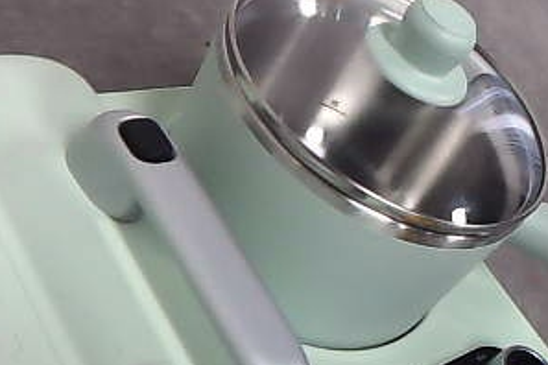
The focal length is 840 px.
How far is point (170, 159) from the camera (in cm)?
29.7
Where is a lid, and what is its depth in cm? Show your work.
Pixel: (368, 85)
Endpoints: (232, 6), (542, 186)
Span in pixels = sqrt((542 - 232)^2 + (186 - 6)^2) = 358 px
Actual span: about 15.1 cm
Depth = focal length * actual span / span in pixels = 840 * 15.1 / 358 = 35.4 cm
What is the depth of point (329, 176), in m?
0.306
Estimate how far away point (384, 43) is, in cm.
34.5
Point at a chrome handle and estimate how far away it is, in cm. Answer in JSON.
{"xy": [126, 164], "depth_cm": 29.1}
